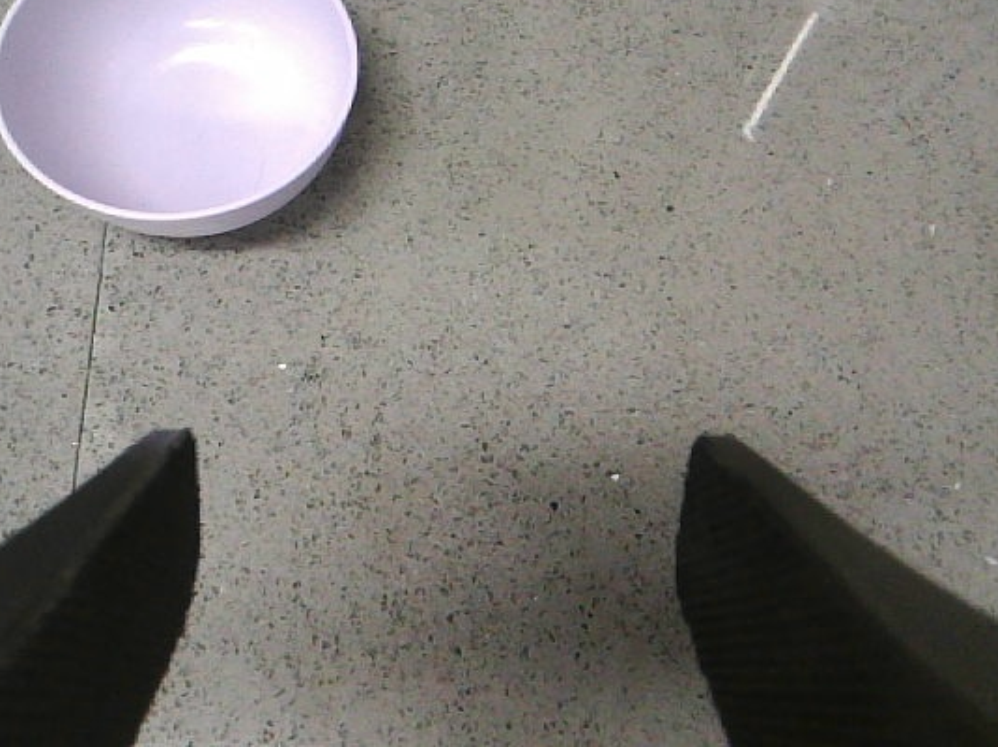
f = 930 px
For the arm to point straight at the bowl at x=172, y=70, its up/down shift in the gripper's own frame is 8 millimeters up.
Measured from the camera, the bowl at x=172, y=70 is 397 millimeters away.
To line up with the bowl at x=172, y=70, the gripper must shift left.
